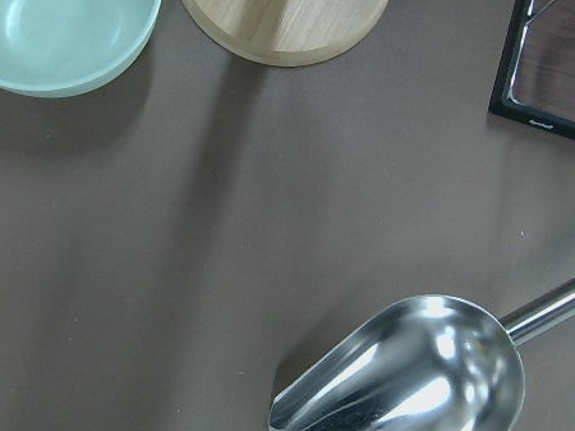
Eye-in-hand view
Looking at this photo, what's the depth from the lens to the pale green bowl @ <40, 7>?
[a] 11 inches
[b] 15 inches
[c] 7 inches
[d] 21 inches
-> b
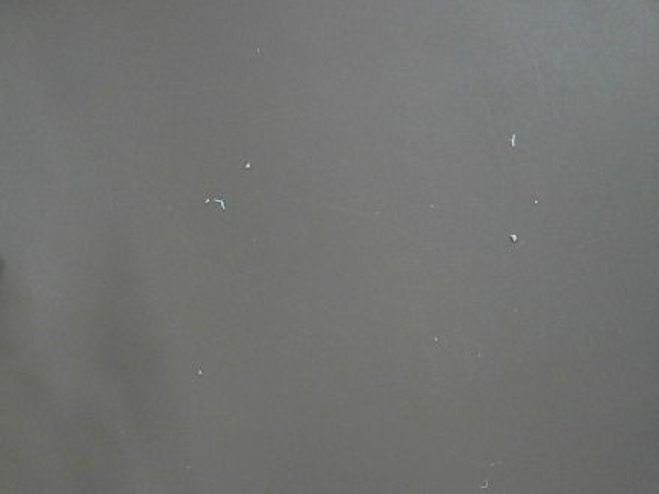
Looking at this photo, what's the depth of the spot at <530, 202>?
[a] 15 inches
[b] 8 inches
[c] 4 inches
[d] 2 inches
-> a
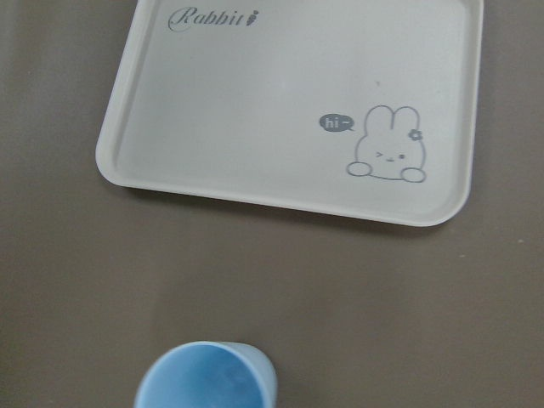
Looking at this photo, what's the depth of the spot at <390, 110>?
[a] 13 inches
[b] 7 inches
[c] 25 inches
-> a
